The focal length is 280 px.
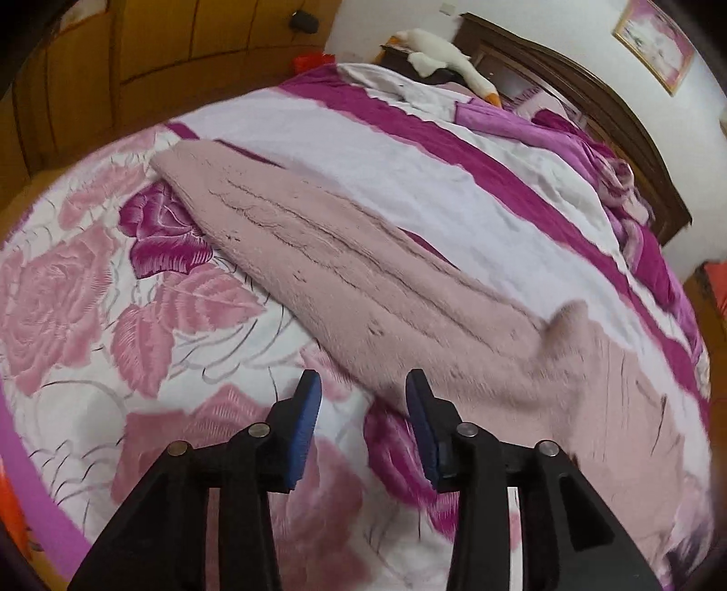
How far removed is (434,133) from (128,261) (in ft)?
1.499

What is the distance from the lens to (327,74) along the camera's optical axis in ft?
1.337

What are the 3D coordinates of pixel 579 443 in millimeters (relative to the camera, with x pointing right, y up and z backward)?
(160, -102, -142)

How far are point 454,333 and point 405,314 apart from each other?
0.034m

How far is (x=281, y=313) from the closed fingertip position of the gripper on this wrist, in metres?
0.055

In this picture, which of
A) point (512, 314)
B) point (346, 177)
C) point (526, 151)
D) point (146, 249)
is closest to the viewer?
point (146, 249)

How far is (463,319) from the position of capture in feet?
0.566

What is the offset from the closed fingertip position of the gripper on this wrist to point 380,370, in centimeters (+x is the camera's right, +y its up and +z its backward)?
(0.9, 0.1, -1.0)

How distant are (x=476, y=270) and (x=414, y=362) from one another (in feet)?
0.363

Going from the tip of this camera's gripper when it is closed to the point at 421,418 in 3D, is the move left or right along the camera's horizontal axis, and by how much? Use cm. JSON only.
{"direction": "right", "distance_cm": 2.1}

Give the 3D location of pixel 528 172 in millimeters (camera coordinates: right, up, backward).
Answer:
(319, 257, -428)

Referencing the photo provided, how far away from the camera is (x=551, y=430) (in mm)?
142

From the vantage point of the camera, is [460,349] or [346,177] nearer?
[460,349]

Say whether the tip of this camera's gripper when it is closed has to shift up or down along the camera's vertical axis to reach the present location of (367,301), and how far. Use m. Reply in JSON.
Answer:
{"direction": "up", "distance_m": 0.037}

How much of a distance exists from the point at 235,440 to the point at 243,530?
0.032 m

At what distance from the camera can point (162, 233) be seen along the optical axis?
0.143 meters

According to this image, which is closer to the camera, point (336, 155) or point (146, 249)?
point (146, 249)

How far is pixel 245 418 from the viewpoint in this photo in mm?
109

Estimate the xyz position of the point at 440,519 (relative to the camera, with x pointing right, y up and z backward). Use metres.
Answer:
(0.037, -0.103, -0.102)

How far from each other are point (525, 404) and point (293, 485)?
0.465 feet

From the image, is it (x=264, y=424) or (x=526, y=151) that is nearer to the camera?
(x=264, y=424)

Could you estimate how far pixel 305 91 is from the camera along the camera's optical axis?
36.0 centimetres

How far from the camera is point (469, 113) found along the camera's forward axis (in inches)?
18.65

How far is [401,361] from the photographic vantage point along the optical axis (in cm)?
14.3

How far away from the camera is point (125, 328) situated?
4.18 inches

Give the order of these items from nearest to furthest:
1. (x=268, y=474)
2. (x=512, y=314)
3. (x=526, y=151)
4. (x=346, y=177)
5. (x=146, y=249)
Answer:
1. (x=268, y=474)
2. (x=146, y=249)
3. (x=512, y=314)
4. (x=346, y=177)
5. (x=526, y=151)

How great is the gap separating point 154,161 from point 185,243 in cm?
11.8
